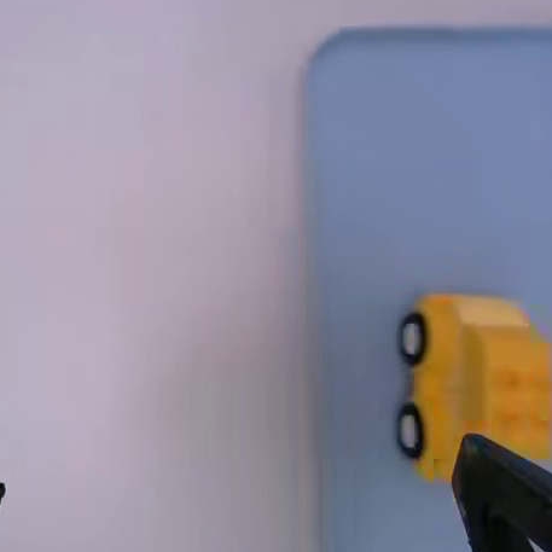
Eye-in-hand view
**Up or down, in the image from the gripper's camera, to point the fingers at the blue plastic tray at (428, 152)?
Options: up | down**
up

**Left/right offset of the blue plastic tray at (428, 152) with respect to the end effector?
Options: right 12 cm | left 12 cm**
right 12 cm

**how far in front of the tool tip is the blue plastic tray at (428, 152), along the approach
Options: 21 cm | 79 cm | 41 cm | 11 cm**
21 cm

